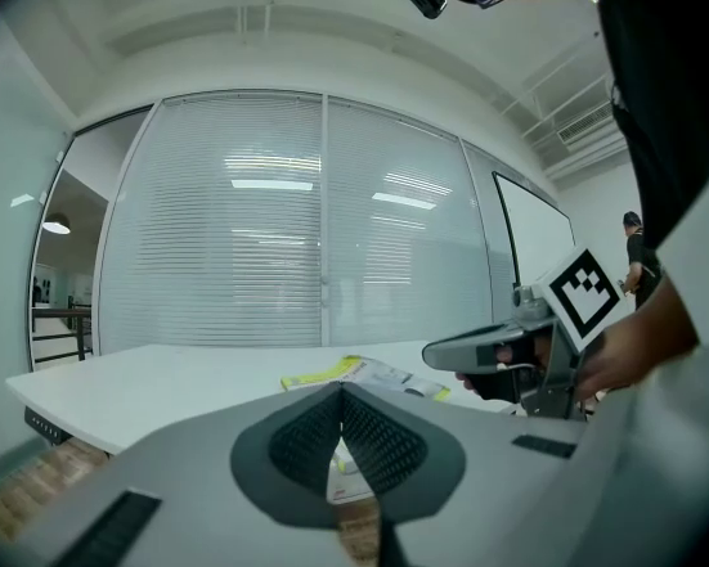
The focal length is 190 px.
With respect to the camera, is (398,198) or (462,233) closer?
(398,198)

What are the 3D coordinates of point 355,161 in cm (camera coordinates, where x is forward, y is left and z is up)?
(93.3, -1.6, 64.8)

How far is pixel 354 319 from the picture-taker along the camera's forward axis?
32.67 inches

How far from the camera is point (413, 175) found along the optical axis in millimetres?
1043

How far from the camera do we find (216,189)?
0.701 m

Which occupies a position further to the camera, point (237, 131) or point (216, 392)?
point (237, 131)

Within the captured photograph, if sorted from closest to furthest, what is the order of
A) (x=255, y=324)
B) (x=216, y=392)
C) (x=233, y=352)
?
1. (x=216, y=392)
2. (x=233, y=352)
3. (x=255, y=324)

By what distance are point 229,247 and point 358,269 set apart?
561 mm

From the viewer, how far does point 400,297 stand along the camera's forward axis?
91.5cm

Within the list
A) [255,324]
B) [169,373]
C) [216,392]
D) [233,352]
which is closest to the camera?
[216,392]

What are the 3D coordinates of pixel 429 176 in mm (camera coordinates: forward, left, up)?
(1082, -466, 653)

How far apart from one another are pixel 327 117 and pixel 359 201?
587 mm

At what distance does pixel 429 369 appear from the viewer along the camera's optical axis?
46.0 cm

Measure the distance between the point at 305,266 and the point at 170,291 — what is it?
0.582 m

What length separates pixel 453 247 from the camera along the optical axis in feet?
3.498

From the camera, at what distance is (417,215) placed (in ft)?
3.308

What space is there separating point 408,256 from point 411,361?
0.562 metres

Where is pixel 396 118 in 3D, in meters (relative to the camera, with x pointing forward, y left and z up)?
(1.086, -0.310, 1.117)

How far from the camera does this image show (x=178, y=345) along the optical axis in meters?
0.574

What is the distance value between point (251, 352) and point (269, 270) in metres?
0.332

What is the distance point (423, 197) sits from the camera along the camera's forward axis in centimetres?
104.3

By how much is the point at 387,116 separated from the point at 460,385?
150.4cm
